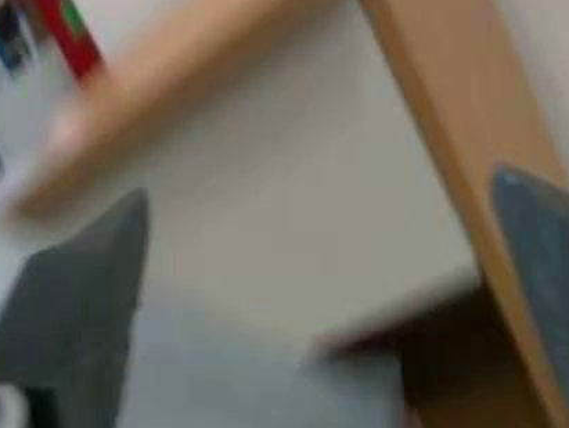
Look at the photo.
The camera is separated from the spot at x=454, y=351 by 716 mm.
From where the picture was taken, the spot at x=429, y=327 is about 770 mm away.
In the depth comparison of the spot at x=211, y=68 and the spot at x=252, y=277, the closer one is the spot at x=211, y=68.
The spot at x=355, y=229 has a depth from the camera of 407 mm.
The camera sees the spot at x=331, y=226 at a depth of 410 mm.
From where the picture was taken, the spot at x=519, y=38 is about 696 mm away.
